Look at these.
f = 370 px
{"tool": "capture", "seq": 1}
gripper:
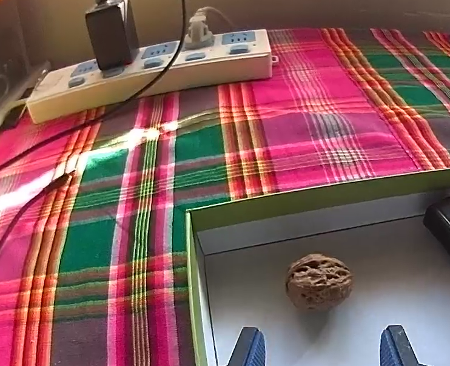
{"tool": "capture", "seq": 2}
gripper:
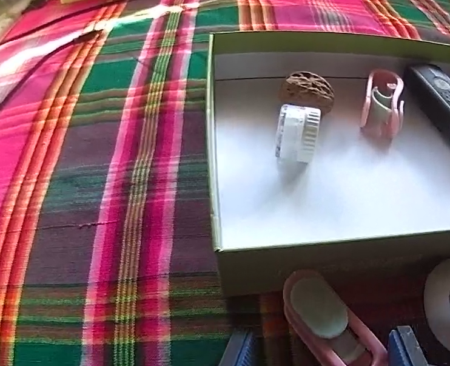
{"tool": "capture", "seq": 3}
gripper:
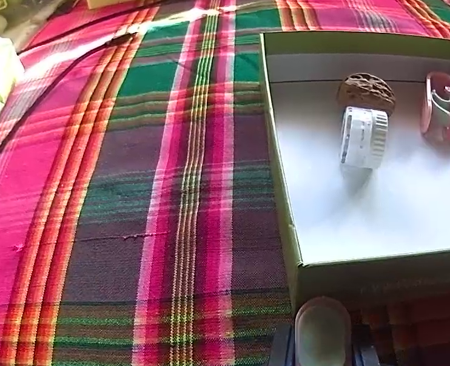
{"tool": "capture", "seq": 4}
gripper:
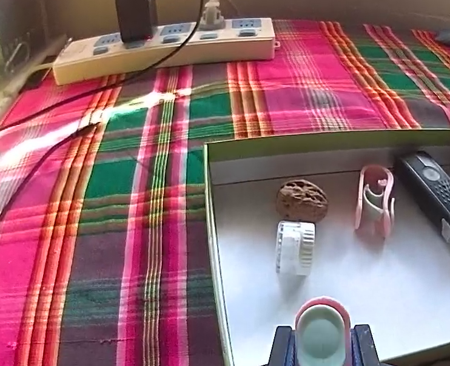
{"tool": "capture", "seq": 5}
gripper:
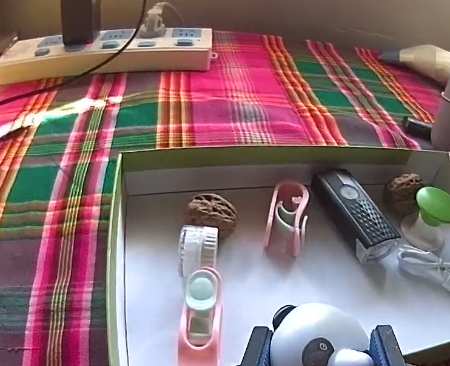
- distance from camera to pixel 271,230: 214 mm
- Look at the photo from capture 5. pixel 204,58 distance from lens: 384 mm
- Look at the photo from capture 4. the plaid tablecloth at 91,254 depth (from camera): 219 mm
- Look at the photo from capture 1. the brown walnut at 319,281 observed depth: 150 mm
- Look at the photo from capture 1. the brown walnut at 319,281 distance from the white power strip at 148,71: 263 mm
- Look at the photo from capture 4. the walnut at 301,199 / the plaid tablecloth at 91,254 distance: 131 mm
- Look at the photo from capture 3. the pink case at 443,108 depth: 171 mm
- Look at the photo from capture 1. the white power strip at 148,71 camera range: 337 mm
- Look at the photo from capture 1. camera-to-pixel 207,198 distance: 231 mm
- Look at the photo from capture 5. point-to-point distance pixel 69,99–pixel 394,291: 327 mm
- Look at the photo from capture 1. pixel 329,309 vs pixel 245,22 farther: Pixel 245,22
